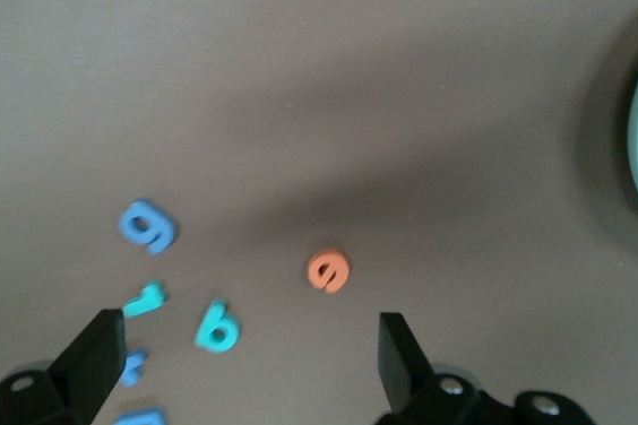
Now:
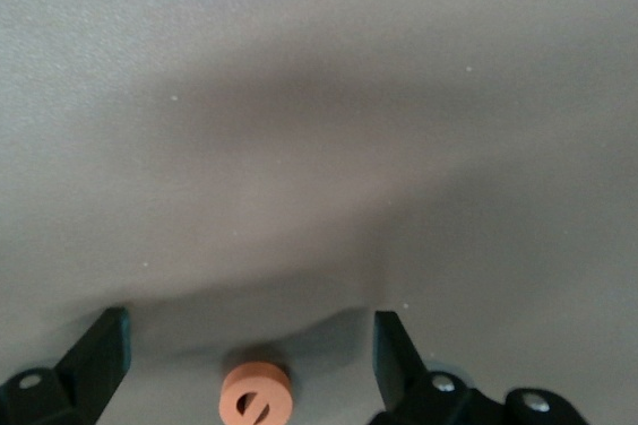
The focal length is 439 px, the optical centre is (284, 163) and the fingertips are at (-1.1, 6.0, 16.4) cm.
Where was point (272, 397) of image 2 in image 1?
[337, 266]
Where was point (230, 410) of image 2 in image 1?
[314, 274]
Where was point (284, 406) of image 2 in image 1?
[344, 272]
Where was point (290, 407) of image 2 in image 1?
[347, 272]
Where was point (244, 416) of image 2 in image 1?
[322, 277]
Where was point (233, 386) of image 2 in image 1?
[316, 259]
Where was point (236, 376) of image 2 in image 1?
[318, 255]
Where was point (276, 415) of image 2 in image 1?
[339, 277]
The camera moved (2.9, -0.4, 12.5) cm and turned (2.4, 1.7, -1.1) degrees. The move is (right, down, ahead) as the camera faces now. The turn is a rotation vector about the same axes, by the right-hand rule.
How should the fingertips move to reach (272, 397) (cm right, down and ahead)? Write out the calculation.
Match in image 1: (337, 266)
Lens distortion: small
Corrected for the turn = (337, 266) rotated by (-2.4, -1.7, 1.1) degrees = (322, 286)
Parallax in y = 286 - 397 = -111 px
Pixels from centre = 286 - 163 = 123 px
Depth = (focal length × move down - pixels from centre × move ahead) / parallax = (439 × (-0.4) - 123 × 12.5) / (-111) = (-175.6 - 1537.5) / (-111) = -1713.1 / (-111) = 15.4 cm
Right of the camera = (x - centre x) × depth / focal length = (272 - 284) × 15.4 / 439 = -0.4 cm
Down from the camera = (y - centre y) × depth / focal length = (397 - 163) × 15.4 / 439 = 8.2 cm
From the fingertips = (right, down, depth) - fingertips = (-0.4, 8.2, 15.4) - (-1.1, 6.0, 16.4) = (0.7, 2.2, -1.0) cm
Between the fingers? no
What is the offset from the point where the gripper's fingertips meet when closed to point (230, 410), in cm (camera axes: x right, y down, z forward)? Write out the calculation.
Match in image 1: (314, 274)
Lens distortion: small
Corrected for the turn = (314, 274) rotated by (-2.4, -1.7, 1.1) degrees = (299, 294)
Parallax in y = 294 - 410 = -116 px
Pixels from centre = 294 - 163 = 131 px
Depth = (focal length × move down - pixels from centre × move ahead) / parallax = (439 × (-0.4) - 131 × 12.5) / (-116) = (-175.6 - 1637.5) / (-116) = -1813.1 / (-116) = 15.6 cm
Right of the camera = (x - centre x) × depth / focal length = (230 - 284) × 15.6 / 439 = -1.9 cm
Down from the camera = (y - centre y) × depth / focal length = (410 - 163) × 15.6 / 439 = 8.8 cm
From the fingertips = (right, down, depth) - fingertips = (-1.9, 8.8, 15.6) - (-1.1, 6.0, 16.4) = (-0.8, 2.8, -0.8) cm
Between the fingers? no
